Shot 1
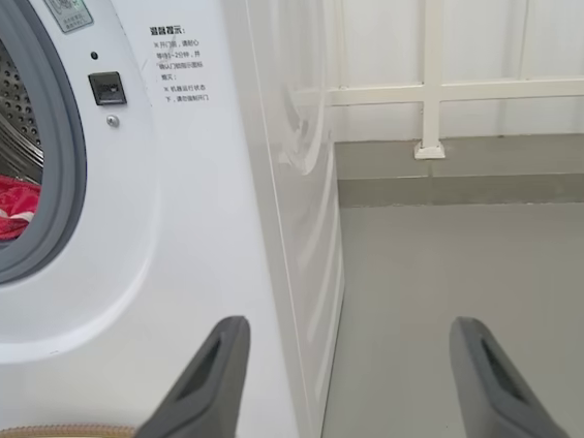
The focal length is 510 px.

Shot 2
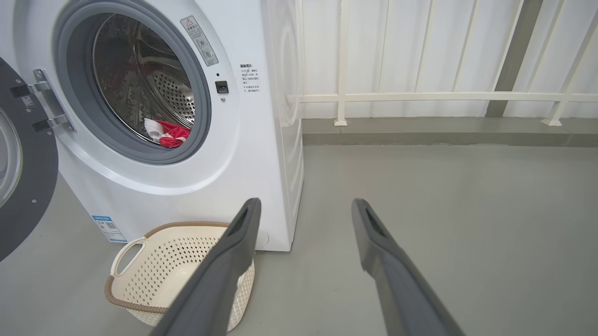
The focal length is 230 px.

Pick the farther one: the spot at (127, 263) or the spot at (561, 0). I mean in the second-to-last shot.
the spot at (561, 0)
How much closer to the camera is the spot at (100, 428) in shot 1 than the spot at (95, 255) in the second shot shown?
0.182 m
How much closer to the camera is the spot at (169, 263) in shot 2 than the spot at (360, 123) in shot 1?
0.658 m
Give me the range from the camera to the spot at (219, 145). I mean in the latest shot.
about 0.500 m
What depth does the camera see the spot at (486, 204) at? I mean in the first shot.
about 1.134 m
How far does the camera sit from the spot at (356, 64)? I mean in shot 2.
about 1.194 m
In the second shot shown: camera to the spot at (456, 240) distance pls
about 0.648 m
